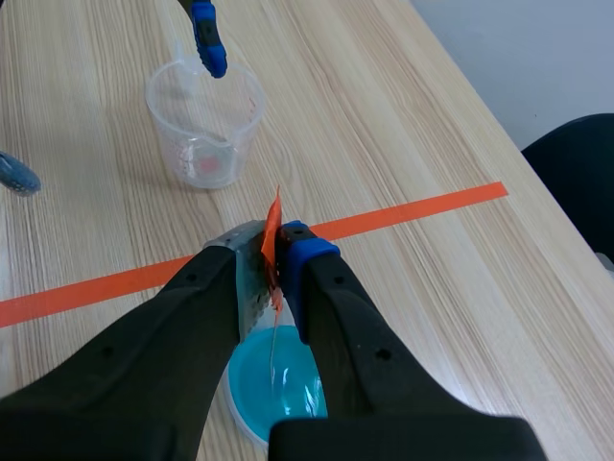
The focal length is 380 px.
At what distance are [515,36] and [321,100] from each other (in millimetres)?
627

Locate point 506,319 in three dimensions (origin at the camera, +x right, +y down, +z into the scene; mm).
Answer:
(192, 91, 371)

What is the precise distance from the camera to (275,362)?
0.293 m

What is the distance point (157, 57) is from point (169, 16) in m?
0.076

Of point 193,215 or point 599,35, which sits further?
point 599,35

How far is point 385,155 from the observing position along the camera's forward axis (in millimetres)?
437

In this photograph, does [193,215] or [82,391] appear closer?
[82,391]

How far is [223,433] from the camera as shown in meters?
0.272

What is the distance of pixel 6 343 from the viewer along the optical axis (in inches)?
10.48

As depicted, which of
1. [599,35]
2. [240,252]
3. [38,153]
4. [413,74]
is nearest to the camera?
[240,252]

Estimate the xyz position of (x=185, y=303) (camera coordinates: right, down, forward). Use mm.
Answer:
(-26, 16, 78)

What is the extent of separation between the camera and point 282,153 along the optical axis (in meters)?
0.405

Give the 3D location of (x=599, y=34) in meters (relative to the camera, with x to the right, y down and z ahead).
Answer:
(0.593, -0.402, 0.767)

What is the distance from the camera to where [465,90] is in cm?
52.8

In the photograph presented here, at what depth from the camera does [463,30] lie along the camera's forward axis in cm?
83.7

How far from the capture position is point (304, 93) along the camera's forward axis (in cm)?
45.4

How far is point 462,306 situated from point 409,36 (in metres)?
0.414

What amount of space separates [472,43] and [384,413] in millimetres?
987

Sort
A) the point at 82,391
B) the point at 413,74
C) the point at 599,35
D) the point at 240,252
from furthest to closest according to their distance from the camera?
the point at 599,35
the point at 413,74
the point at 240,252
the point at 82,391

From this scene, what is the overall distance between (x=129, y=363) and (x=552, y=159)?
603 millimetres

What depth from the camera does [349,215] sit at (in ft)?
1.268

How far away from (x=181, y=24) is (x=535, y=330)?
53.4cm

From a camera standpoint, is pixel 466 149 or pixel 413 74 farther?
pixel 413 74
